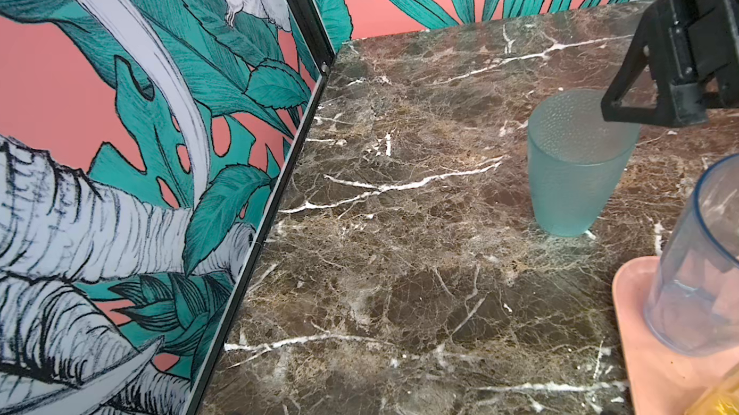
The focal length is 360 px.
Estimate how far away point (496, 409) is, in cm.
29.2
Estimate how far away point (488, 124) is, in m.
0.460
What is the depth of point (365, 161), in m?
0.473
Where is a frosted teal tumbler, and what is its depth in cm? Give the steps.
Location: (580, 147)
Edge pixels: (528, 140), (618, 181)
Size in the image = √((618 − 528)² + (181 − 140)²) = 99 px
True size ≈ 7.5 cm
Distance from the camera = focal length × true size ÷ size in the image = 360 × 7.5 ÷ 99 = 27.3 cm
